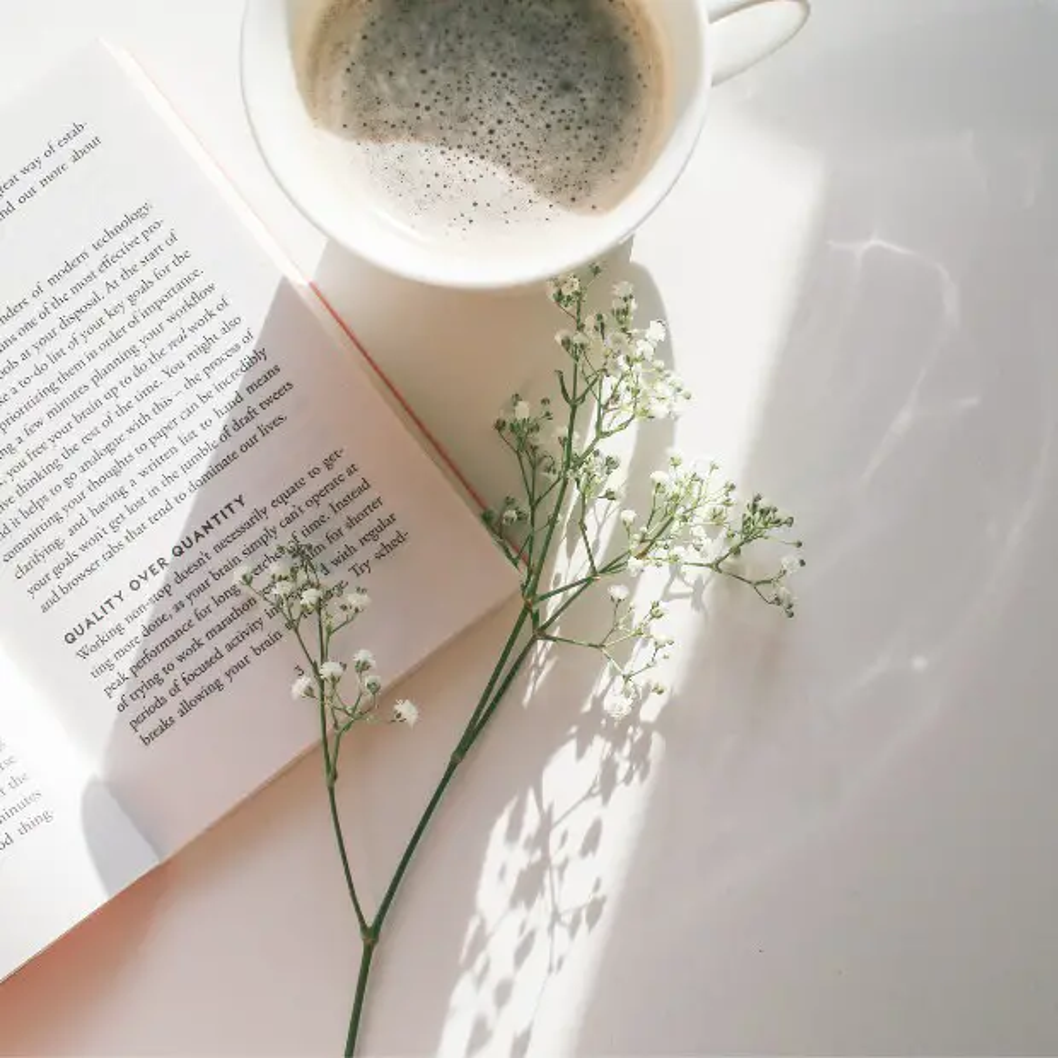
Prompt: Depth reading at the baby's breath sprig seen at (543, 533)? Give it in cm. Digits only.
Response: 42.8

